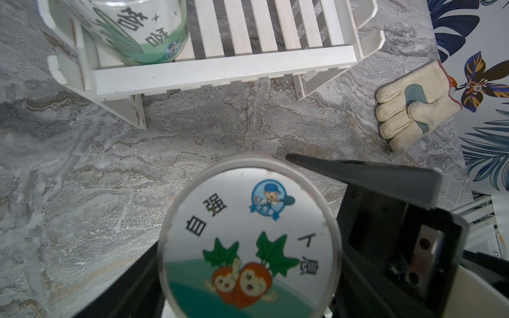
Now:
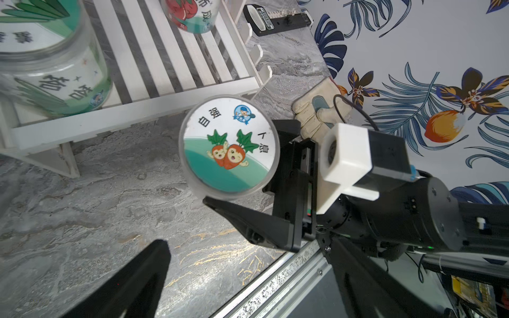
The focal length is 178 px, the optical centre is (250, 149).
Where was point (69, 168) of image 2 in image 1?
[138, 119]
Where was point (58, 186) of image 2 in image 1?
[128, 134]
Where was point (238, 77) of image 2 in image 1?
[329, 43]
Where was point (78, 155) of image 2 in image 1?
[147, 107]
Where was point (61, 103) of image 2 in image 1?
[137, 48]
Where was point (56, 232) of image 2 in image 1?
[123, 176]
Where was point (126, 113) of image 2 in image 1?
[198, 71]
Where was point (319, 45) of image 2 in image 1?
[432, 15]
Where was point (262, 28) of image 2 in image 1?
out of view
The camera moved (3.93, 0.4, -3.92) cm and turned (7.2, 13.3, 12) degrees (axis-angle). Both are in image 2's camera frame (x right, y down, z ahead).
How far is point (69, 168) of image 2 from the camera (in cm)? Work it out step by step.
Match in image 1: (138, 119)
Lens distortion: small
Corrected for the turn = (138, 119) rotated by (-7.2, -13.3, -12) degrees = (68, 171)
Parallax in y = 171 − 168 = 3 px, too small to triangulate
Depth by eye ≈ 25.6 cm
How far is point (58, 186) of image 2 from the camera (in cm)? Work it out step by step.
Match in image 1: (128, 134)
Lens distortion: small
Corrected for the turn = (128, 134) rotated by (-7.2, -13.3, -12) degrees = (55, 192)
Parallax in y = 192 − 186 = 6 px, too small to triangulate
Depth by eye ≈ 26.1 cm
